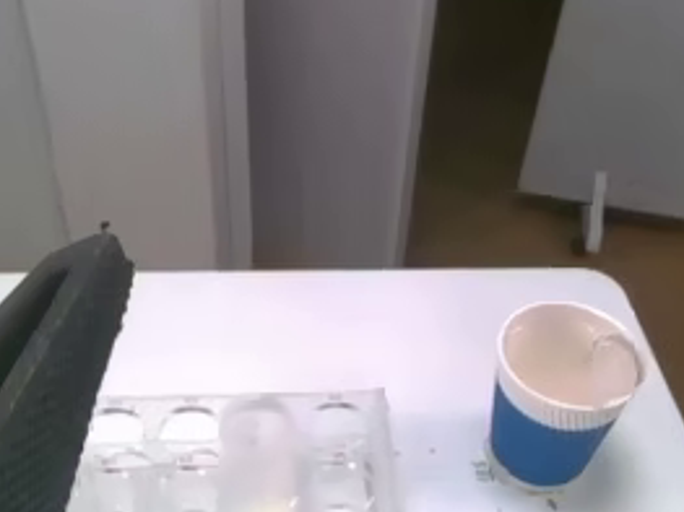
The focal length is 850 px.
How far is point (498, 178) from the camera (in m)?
1.857
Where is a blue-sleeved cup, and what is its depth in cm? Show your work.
Pixel: (573, 365)
Edges: (500, 466), (598, 313)
Size in the image = √((598 - 500)² + (466 - 313)²) = 182 px
True size ≈ 10.2 cm
Distance from the camera = focal length · true size / size in the image = 850 · 10.2 / 182 = 47.6 cm
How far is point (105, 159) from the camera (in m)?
1.278
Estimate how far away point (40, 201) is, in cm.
143.1
